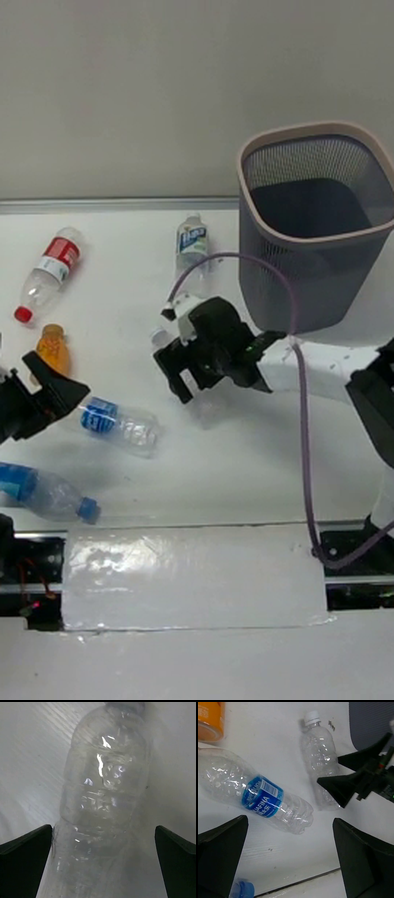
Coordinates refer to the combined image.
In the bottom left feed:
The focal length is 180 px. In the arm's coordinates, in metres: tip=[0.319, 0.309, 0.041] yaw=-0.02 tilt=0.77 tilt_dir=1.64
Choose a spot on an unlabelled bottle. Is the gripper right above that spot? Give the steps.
Unlabelled bottle: pixel (101, 789)
Going straight down, the gripper lands at: (105, 824)
Gap right in the image ~ -0.005 m
Gap up in the image ~ 0.033 m
Image right, in the arm's axes = (cos(yaw), sin(yaw)) = (cos(-0.02), sin(-0.02)) = (1.000, -0.020)
Image up, in the arm's axes = (-sin(yaw), cos(yaw)) = (0.020, 1.000)
Move = gap right * image right + gap up * image up = -0.005 * (1.000, -0.020) + 0.033 * (0.020, 1.000) = (-0.004, 0.033) m
Target = tip + move = (0.319, 0.309) + (-0.004, 0.033) = (0.315, 0.342) m
Distance to move = sqrt((-0.004)**2 + 0.033**2) = 0.033 m
Lined up (within 0.02 m)? 0.033 >= 0.02, so no
